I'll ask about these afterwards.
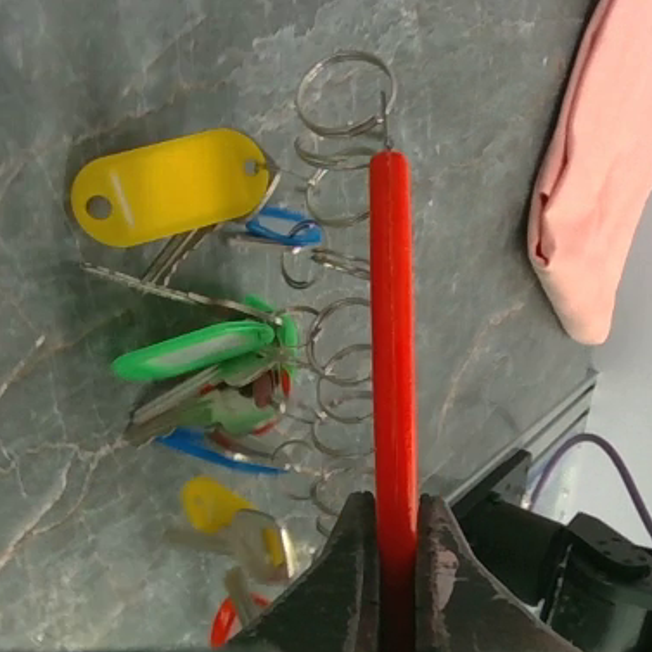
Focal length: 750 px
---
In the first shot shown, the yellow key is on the left.
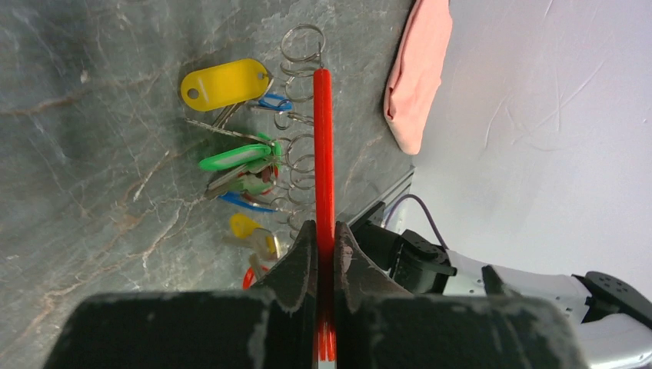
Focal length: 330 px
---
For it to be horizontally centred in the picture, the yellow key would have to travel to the right.
